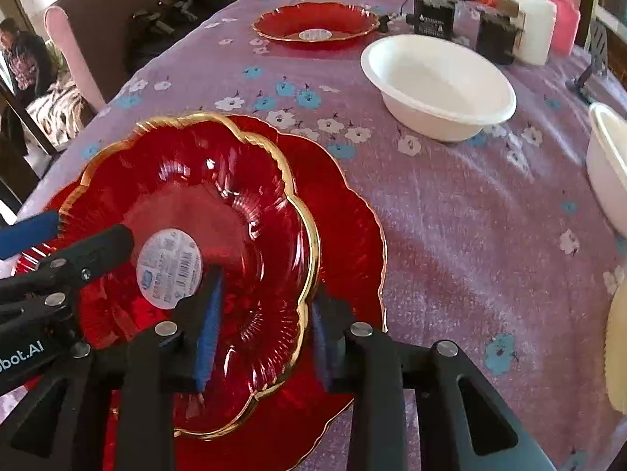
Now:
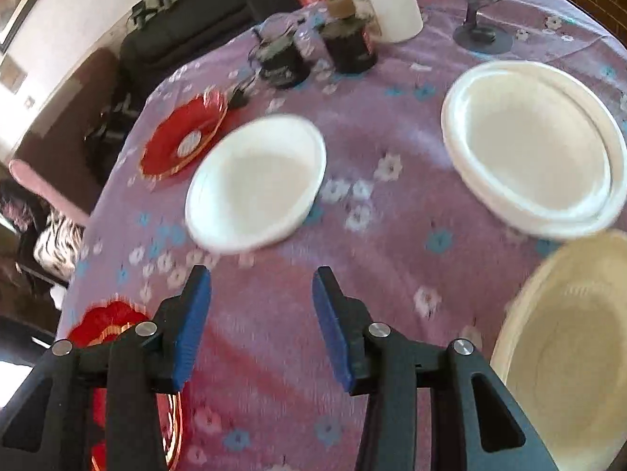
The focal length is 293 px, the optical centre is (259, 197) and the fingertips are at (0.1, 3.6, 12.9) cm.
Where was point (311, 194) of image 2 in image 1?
[502, 116]
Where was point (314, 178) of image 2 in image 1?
[507, 106]
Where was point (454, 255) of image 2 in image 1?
[580, 221]
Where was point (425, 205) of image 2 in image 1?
[559, 176]
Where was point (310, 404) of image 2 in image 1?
[487, 319]
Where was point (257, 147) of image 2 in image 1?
[432, 61]
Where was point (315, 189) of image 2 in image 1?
[505, 114]
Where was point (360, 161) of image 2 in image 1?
[511, 120]
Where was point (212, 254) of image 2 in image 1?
[359, 129]
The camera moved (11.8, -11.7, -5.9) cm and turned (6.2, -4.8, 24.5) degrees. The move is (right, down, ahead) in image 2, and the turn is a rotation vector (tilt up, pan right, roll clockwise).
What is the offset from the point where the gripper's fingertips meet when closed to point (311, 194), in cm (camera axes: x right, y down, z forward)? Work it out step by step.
Same point in image 1: (502, 116)
Lens distortion: too large to triangulate
Depth by eye ≈ 19.7 cm
Right of the camera = (x - centre x) × depth / focal length = (311 - 259) × 19.7 / 293 = 3.5 cm
Down from the camera = (y - centre y) × depth / focal length = (194 - 197) × 19.7 / 293 = -0.2 cm
Offset = (right, down, depth) - fingertips = (3.5, -0.2, 19.7) - (0.1, 3.6, 12.9) = (3.4, -3.8, 6.8) cm
Between the fingers? no
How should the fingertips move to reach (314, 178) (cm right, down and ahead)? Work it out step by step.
Same point in image 1: (507, 106)
Lens distortion: too large to triangulate
Depth by eye ≈ 20.6 cm
Right of the camera = (x - centre x) × depth / focal length = (314 - 259) × 20.6 / 293 = 3.9 cm
Down from the camera = (y - centre y) × depth / focal length = (178 - 197) × 20.6 / 293 = -1.3 cm
Offset = (right, down, depth) - fingertips = (3.9, -1.3, 20.6) - (0.1, 3.6, 12.9) = (3.8, -4.9, 7.7) cm
Between the fingers? no
